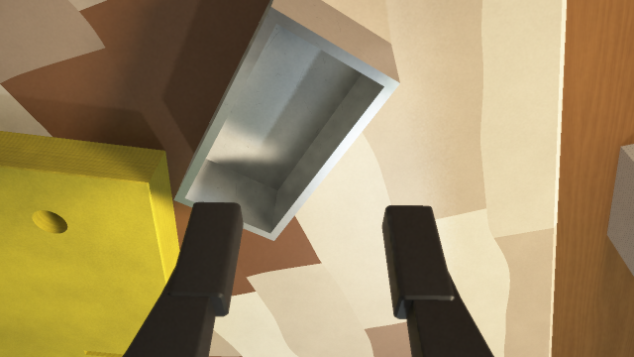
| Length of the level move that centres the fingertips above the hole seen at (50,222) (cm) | 11.4 |
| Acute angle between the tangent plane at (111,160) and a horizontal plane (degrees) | 90 |
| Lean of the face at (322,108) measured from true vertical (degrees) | 90 |
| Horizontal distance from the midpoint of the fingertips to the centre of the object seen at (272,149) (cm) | 1.6 |
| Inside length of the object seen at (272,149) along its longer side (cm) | 6.8 |
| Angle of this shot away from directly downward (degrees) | 41 |
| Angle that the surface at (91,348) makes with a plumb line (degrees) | 85 |
